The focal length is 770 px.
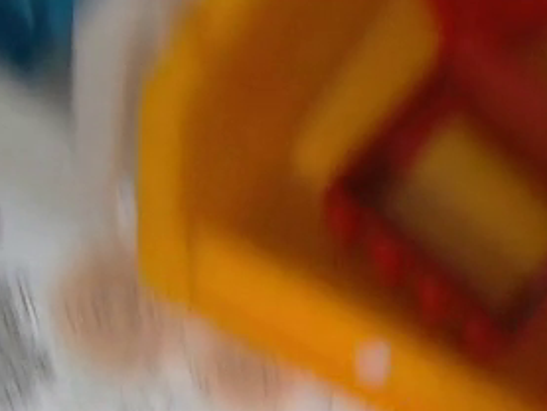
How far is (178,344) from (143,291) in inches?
0.76

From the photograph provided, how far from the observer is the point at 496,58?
0.644ft

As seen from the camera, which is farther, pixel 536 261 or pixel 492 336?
pixel 536 261

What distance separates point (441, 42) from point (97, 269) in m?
0.121

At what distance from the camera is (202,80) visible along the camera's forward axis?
0.165m

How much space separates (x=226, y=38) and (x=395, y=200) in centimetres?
8.0

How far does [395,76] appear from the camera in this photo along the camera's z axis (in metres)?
0.233

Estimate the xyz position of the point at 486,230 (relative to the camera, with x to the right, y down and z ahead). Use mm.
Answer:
(61, 7, 218)

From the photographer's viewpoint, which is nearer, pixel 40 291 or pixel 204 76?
pixel 204 76

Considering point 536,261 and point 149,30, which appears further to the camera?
point 536,261

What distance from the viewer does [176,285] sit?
0.648 ft

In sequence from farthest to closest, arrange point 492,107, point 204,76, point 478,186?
point 478,186
point 492,107
point 204,76

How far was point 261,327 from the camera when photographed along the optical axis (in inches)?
7.58

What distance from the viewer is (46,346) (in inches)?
9.41

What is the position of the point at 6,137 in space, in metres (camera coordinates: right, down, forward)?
(-0.066, -0.016, 0.211)

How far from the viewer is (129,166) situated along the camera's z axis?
0.636ft

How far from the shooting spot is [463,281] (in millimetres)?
215

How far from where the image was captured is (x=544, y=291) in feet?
0.663

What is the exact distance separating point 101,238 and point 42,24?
6.1 cm

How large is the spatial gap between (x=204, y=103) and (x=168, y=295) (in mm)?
56

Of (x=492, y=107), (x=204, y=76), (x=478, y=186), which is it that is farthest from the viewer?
(x=478, y=186)

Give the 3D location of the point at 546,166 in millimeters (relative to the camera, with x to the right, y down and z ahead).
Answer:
(74, -11, 204)

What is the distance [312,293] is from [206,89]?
0.171 ft
